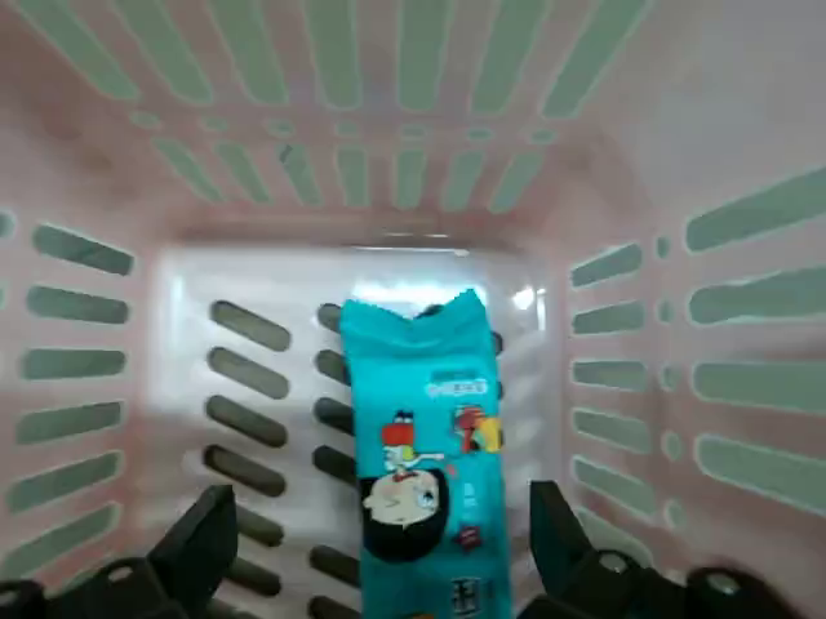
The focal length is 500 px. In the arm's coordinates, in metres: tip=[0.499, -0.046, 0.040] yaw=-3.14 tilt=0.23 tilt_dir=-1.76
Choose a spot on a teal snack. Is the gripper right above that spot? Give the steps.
Teal snack: at (434, 437)
Spot straight below the gripper: (387, 486)
Offset right in the image ≈ 0.015 m
Offset up in the image ≈ 0.015 m
Image right, in the arm's axes = (cos(yaw), sin(yaw)) = (cos(-3.14), sin(-3.14)) = (-1.000, -0.002)
Image up, in the arm's axes = (-sin(yaw), cos(yaw)) = (0.002, -1.000)
Move = offset right · image right + offset up · image up = 0.015 · (-1.000, -0.002) + 0.015 · (0.002, -1.000) = (-0.015, -0.015) m
New position = tip + move = (0.499, -0.046) + (-0.015, -0.015) = (0.484, -0.061) m
Distance to move = √((-0.015)² + (-0.015)²) = 0.021 m
Lined up (within 0.02 m)? 0.021 ≥ 0.02, so no
